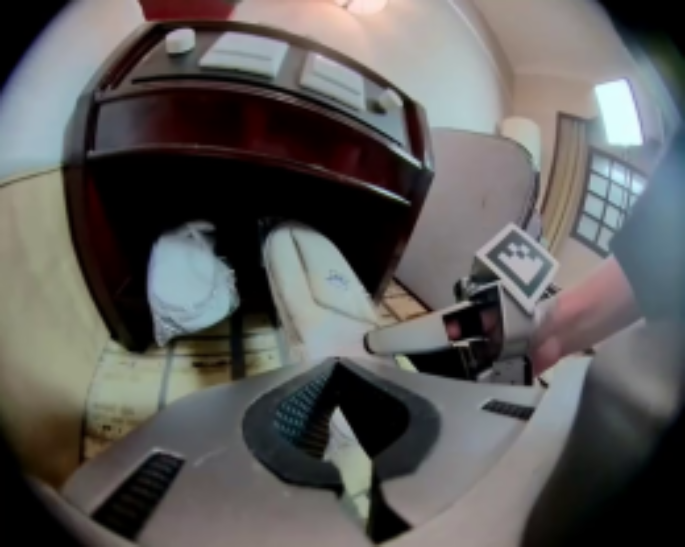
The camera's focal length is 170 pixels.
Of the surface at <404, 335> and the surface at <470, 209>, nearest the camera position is the surface at <404, 335>.
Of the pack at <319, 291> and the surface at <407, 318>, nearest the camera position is the pack at <319, 291>.
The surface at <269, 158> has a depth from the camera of 14.3cm.
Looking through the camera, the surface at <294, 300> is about 16.8cm away.
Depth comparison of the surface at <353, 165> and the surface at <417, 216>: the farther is the surface at <417, 216>.
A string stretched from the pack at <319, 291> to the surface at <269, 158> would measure 15.2cm.
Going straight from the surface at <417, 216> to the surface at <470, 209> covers 33.9cm.
